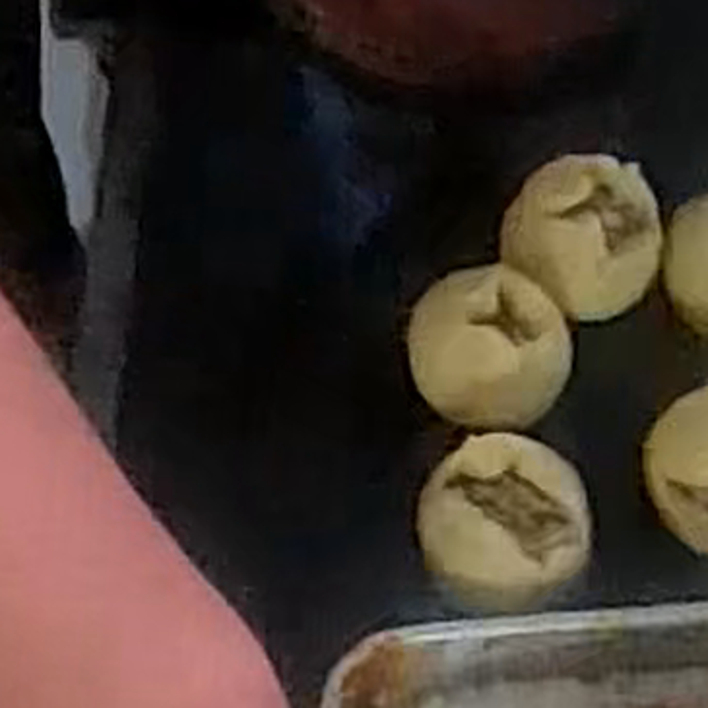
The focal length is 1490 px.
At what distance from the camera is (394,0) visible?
78.7cm

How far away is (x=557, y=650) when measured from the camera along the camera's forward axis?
62.2 cm

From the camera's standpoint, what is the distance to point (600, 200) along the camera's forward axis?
27.52 inches

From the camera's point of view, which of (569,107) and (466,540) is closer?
(466,540)

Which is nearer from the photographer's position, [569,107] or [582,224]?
[582,224]

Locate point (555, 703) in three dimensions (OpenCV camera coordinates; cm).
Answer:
(8.6, 14.7, 63.6)

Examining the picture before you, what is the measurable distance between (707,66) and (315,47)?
8.24 inches

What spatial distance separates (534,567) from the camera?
0.62m

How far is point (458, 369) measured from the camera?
66.3 cm

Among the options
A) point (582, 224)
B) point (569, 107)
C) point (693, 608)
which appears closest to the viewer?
point (693, 608)

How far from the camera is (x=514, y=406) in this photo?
2.200 ft

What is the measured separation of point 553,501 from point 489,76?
0.26 metres

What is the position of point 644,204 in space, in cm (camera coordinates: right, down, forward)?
(14.1, -7.2, 71.0)

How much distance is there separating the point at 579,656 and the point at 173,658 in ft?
1.13

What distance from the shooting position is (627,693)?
2.103ft

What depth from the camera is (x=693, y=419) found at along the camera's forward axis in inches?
25.19

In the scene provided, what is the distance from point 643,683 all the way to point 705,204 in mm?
221

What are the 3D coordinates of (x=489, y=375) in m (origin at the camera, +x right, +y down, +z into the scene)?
(0.061, 0.009, 0.661)

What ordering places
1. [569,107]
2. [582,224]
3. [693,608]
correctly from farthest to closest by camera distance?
1. [569,107]
2. [582,224]
3. [693,608]

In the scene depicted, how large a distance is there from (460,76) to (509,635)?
0.31 metres

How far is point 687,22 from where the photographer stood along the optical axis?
0.76m
